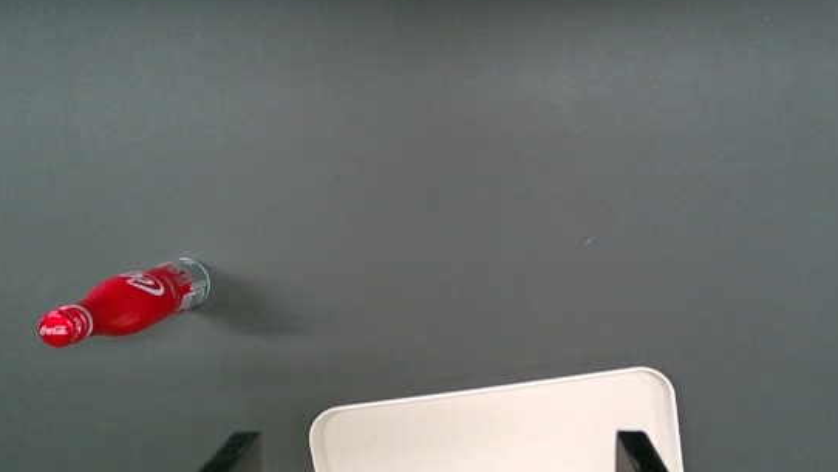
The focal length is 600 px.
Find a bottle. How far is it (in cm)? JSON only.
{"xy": [129, 302], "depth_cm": 49.8}
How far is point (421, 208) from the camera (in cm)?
60.0
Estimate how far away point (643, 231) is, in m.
0.60
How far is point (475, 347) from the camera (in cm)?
61.1
